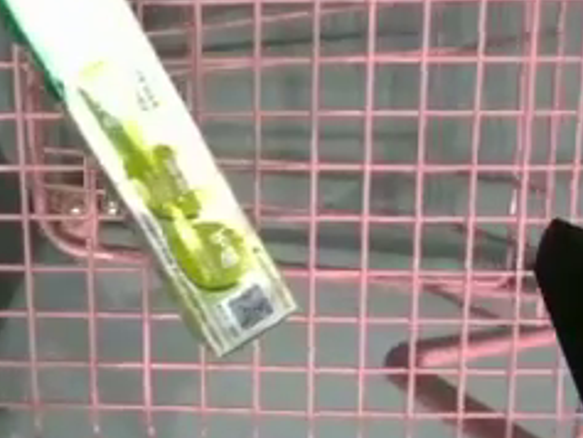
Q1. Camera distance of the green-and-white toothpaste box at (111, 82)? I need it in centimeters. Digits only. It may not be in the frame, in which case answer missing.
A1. 29.2

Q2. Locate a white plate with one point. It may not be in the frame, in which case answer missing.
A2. missing

